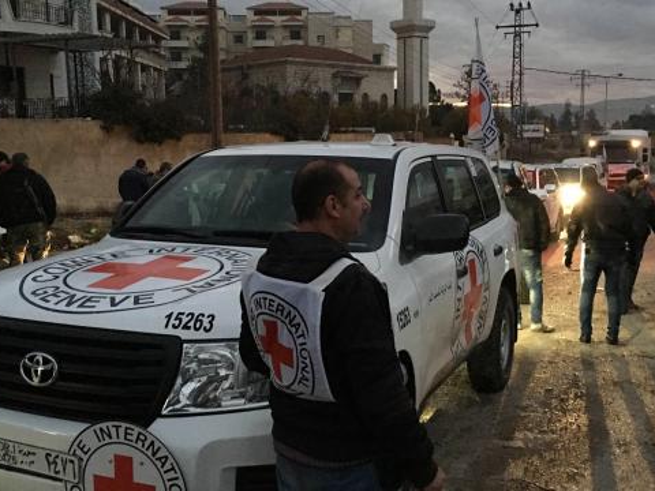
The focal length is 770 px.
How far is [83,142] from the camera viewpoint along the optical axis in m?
23.0

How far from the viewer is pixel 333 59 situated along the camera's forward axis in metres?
61.1

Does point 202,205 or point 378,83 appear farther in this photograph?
point 378,83

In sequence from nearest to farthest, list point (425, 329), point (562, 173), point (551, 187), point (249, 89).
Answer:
point (425, 329) < point (551, 187) < point (562, 173) < point (249, 89)

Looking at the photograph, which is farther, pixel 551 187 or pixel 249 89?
pixel 249 89

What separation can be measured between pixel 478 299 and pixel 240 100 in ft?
101

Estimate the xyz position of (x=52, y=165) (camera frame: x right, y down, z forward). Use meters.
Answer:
(-8.08, -2.35, 22.75)

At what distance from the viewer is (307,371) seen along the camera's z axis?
2.10m

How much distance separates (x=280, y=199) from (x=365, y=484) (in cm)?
220

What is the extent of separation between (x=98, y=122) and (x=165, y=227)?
66.4ft

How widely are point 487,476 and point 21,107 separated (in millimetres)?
23407

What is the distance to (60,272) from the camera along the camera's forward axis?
136 inches

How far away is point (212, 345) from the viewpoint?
9.15 feet

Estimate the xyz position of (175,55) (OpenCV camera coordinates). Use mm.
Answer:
(-15446, -19342, 78271)

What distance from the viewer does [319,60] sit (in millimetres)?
58937

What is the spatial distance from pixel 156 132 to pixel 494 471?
20.8m

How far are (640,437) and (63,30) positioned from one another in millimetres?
28271

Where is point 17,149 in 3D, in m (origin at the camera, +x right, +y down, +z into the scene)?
(-8.89, -2.76, 22.19)

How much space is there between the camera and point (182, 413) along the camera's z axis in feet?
8.98

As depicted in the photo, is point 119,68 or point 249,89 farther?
point 249,89

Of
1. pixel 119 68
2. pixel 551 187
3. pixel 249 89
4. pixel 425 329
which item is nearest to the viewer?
pixel 425 329

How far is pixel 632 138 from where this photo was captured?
32.5m

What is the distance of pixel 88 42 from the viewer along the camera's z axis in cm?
2720
